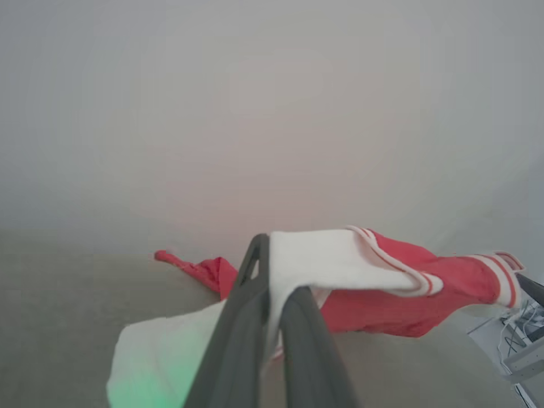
The camera's distance to the spot at pixel x=326, y=129 comes out to 0.414 metres.
Looking through the camera, the spot at pixel x=275, y=38 is about 0.331 metres away.
The spot at pixel x=7, y=67 lies at a distance from the spot at pixel x=85, y=115 of about 0.086 metres.
From the lens, the spot at pixel x=7, y=67 is about 0.299 metres away.
The spot at pixel x=85, y=115 has a depth from the camera of 0.343 metres.
The spot at pixel x=473, y=149 sits 0.499 metres from the camera.
The distance of the spot at pixel x=275, y=38 from the spot at pixel x=326, y=129 is about 0.140 metres.
